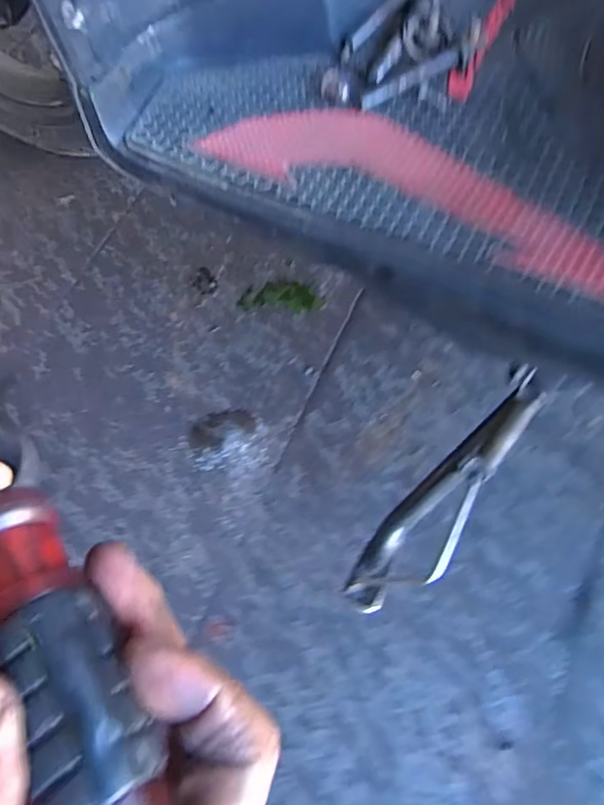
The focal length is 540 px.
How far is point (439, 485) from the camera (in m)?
0.34
